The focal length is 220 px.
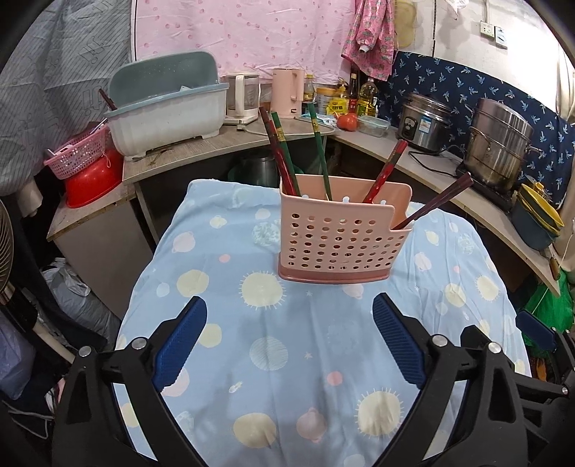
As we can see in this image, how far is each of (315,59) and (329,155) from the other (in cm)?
60.4

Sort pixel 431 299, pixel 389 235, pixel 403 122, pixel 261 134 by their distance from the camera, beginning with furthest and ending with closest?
1. pixel 403 122
2. pixel 261 134
3. pixel 431 299
4. pixel 389 235

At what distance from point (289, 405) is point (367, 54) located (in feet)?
4.953

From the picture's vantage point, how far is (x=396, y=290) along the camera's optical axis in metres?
0.319

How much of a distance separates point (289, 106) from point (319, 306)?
0.887m

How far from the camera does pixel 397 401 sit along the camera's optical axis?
18.9 cm

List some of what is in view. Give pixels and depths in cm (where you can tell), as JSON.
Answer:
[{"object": "rice cooker", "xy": [424, 122], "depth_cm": 75.2}, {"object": "pink perforated utensil basket", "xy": [341, 234], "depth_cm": 27.1}, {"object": "counter", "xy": [223, 140], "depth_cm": 64.6}, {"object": "red basin", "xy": [90, 180]}, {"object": "blue patterned tablecloth", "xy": [288, 345], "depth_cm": 25.6}, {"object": "steel pot", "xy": [500, 144]}]

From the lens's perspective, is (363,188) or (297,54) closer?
(363,188)

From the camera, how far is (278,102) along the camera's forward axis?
873mm

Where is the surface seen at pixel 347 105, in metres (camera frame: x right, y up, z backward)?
(0.307, 0.657, -0.976)

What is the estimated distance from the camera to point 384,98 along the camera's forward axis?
113.7 cm

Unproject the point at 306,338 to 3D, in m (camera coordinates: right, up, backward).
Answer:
(0.023, -0.136, -0.264)

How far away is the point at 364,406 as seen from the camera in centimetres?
19.0

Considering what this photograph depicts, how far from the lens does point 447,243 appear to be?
397mm

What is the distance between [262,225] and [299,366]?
0.262m

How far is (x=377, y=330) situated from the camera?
0.271m

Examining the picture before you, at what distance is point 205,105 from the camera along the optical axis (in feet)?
1.854

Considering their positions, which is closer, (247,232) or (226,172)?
(247,232)
